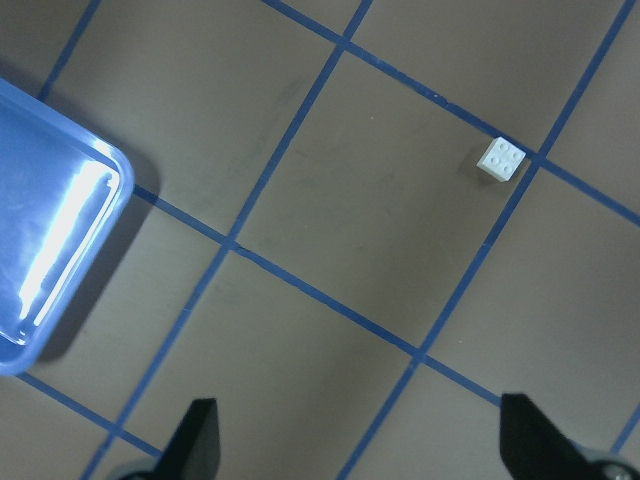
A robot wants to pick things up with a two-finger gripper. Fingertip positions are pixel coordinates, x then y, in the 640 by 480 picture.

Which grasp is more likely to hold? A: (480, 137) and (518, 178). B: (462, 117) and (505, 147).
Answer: A

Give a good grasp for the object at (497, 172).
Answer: [[475, 146], [519, 175]]

